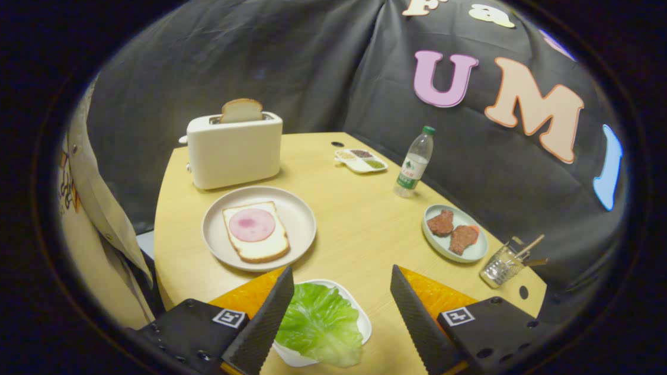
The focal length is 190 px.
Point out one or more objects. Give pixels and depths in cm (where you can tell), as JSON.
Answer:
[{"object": "water bottle", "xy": [414, 163]}, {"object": "small white tray", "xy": [361, 316], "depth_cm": 21.0}, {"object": "small divided condiment dish", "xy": [361, 160], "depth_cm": 63.5}, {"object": "round white plate", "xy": [298, 212], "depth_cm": 37.1}, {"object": "cream toaster", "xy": [234, 150], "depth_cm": 36.6}, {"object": "green lettuce leaf", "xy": [321, 324], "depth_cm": 19.1}]

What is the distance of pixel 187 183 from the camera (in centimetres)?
39.8

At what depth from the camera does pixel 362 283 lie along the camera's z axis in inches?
10.80

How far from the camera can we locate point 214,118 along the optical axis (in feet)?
1.218

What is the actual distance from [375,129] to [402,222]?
0.608 m

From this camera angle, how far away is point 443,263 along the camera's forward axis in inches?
12.87

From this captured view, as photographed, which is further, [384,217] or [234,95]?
[234,95]

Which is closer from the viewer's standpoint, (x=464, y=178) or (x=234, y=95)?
(x=464, y=178)

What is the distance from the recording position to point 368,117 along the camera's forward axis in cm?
88.2

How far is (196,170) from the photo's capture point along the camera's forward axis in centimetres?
34.4

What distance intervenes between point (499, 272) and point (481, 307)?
0.383 metres

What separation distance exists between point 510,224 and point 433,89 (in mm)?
605

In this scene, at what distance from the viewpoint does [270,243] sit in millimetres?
289

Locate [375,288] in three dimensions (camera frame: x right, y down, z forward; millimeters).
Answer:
(65, 186, 268)

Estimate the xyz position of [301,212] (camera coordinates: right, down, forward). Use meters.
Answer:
(-0.062, 0.056, 0.369)

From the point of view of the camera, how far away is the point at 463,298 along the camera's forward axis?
7.2 centimetres

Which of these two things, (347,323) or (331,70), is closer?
(347,323)

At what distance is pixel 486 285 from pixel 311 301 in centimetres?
37.3
